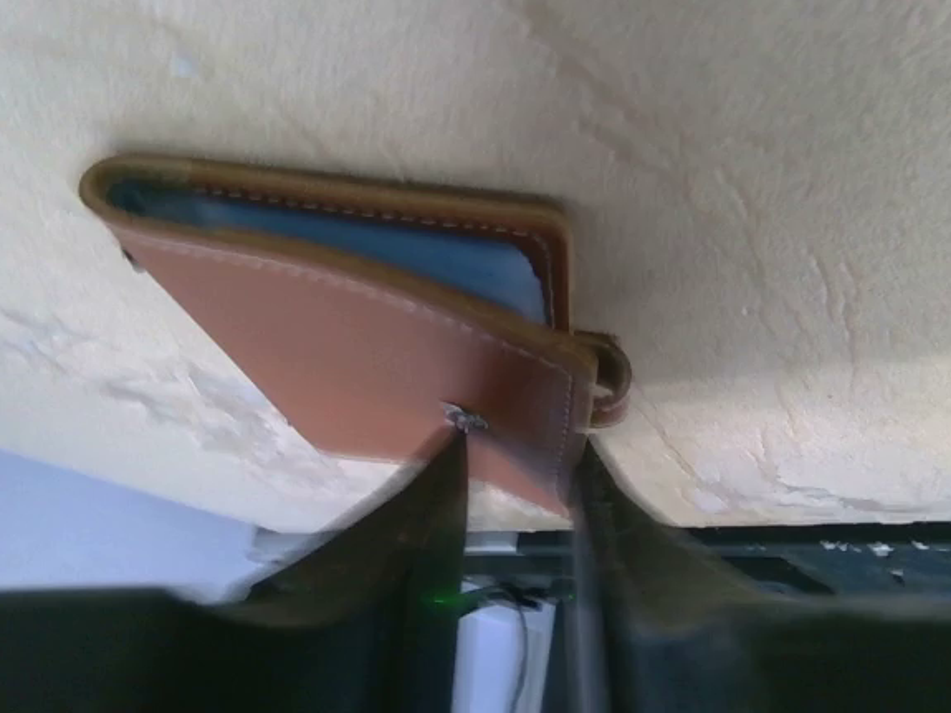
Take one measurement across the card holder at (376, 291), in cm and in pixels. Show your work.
True size ≈ 9.4 cm
Opposite edges: (123, 246), (629, 376)
Size in the image = sqrt((629 - 123)^2 + (376 - 246)^2) = 522 px
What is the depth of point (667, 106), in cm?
8.3
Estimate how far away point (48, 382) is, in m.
0.23
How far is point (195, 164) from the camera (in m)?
0.11
